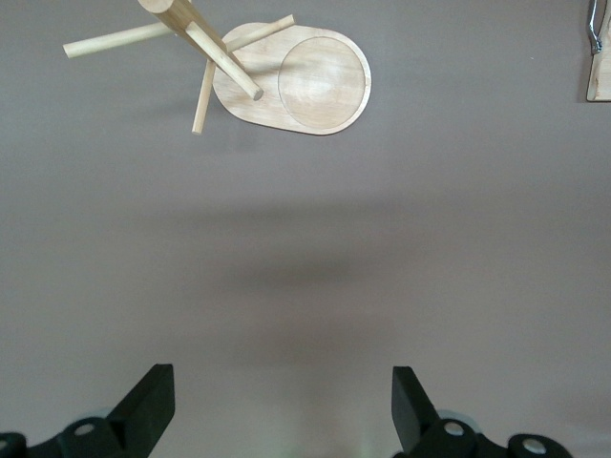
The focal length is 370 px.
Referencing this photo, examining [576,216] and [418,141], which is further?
[576,216]

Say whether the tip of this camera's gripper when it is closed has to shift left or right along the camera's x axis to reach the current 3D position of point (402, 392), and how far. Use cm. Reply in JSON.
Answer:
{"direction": "right", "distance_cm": 4.4}

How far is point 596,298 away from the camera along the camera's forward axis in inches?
23.70

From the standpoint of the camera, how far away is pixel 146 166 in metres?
0.53

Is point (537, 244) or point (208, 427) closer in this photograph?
point (537, 244)

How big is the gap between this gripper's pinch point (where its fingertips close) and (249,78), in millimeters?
196

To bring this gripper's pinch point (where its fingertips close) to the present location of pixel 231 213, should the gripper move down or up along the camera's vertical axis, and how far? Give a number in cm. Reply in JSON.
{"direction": "up", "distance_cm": 9.2}

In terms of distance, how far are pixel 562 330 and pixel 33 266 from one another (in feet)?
2.82

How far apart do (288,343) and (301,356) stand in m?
0.03

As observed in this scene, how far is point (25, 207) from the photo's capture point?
54.2 centimetres

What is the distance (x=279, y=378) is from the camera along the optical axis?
0.63m

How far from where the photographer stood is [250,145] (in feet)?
1.73

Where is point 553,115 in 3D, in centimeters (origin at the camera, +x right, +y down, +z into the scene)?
(35.0, -16.8, 52.4)

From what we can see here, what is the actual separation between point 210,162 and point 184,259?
154 millimetres

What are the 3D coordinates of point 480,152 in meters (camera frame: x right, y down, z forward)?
(0.251, -0.118, 0.536)

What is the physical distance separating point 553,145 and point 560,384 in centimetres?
41.8

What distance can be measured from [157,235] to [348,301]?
31.4cm

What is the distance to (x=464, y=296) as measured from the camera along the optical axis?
1.954 feet

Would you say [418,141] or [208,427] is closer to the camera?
[418,141]

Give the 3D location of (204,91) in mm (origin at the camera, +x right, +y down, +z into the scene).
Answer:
(-104, -143, 370)

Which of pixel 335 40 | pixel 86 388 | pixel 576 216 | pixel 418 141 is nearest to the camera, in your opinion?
pixel 335 40

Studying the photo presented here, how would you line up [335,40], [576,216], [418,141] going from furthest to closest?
[576,216] → [418,141] → [335,40]

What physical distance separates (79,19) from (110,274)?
0.36m

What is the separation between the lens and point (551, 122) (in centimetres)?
52.7

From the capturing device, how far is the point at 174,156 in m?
0.53

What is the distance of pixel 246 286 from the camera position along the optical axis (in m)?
0.58

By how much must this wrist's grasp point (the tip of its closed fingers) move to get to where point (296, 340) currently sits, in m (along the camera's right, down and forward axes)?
(-0.010, 0.114, 0.445)
